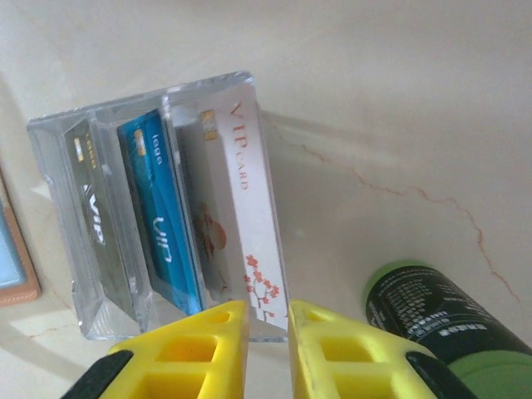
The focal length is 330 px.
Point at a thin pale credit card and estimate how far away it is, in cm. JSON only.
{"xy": [86, 165], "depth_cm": 14.8}
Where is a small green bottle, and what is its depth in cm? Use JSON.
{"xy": [412, 302], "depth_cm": 14.0}
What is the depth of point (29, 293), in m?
0.20
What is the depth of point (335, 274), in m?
0.19
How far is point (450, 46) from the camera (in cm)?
16.1
